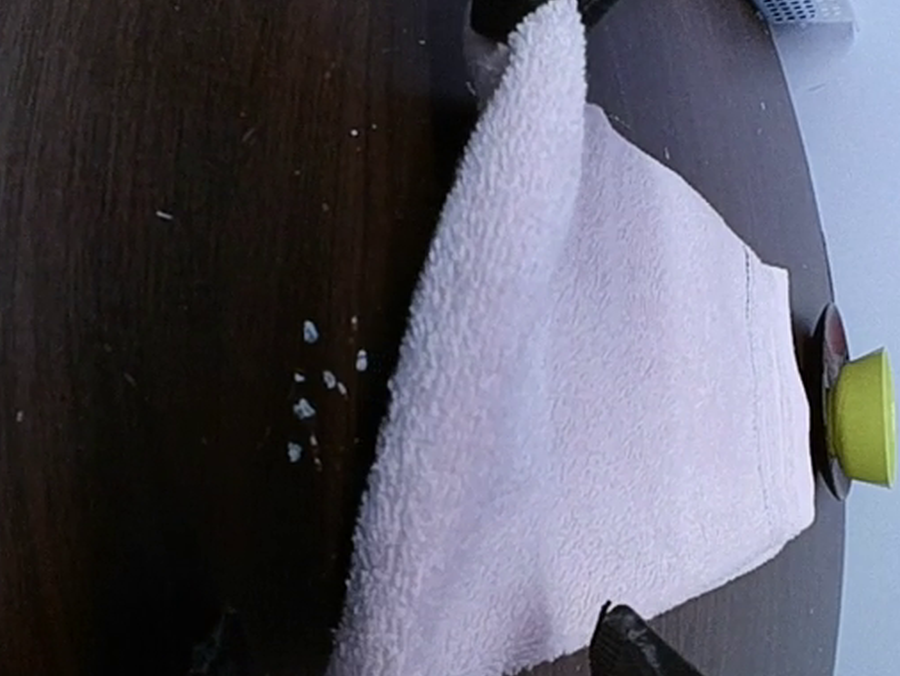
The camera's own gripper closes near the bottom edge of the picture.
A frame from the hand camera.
the towel seen at x=594, y=429 forward offset from the jaw tips along the tool axis = 6.9 cm
forward gripper travel left to the bowl seen at x=859, y=417 = 23.5 cm
the bowl seen at x=859, y=417 L-R distance from jaws = right by 32.5 cm
side offset from the gripper to the towel seen at x=594, y=429 = right by 4.7 cm
